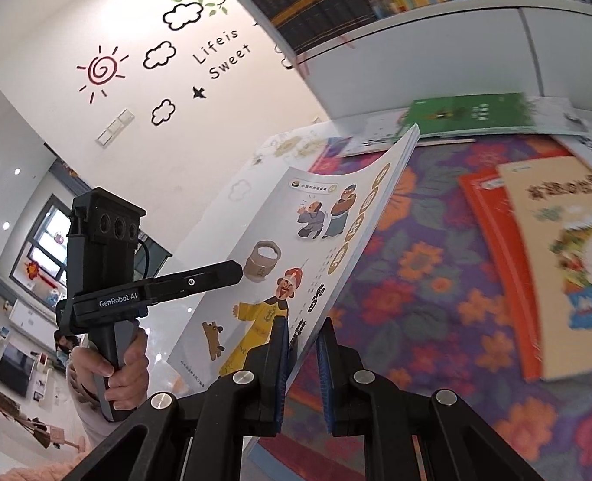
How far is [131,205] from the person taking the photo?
0.762ft

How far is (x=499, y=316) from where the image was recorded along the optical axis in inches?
6.20

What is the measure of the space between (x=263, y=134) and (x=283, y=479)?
1.867 m

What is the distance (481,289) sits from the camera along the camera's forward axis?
0.181 metres

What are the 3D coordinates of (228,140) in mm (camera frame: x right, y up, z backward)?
(-432, 648, -1606)

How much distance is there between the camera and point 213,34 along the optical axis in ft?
4.476

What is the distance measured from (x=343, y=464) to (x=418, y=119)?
0.474 m

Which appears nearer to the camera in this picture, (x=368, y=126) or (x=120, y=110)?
(x=368, y=126)

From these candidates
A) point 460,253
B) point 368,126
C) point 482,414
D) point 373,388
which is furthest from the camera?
point 368,126

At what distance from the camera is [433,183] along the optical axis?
284mm

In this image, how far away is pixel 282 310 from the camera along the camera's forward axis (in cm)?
16.0

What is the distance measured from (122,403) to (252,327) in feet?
0.541

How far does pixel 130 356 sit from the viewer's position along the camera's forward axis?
0.190 meters

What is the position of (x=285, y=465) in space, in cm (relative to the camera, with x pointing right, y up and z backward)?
(-1.0, -19.8, -17.5)

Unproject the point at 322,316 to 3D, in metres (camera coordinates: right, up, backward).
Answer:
(0.011, -0.031, -0.106)

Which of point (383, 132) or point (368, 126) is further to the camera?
point (368, 126)

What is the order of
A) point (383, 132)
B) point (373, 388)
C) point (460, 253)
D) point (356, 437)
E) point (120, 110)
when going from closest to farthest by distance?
point (373, 388), point (356, 437), point (460, 253), point (383, 132), point (120, 110)

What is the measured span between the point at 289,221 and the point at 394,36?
1.371 feet

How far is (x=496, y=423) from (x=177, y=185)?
165.6 cm

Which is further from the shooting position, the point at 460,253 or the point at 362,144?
the point at 362,144

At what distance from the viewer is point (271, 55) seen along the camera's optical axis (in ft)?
5.496

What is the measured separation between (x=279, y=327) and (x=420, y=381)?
139mm

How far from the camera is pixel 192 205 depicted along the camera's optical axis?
5.066 feet
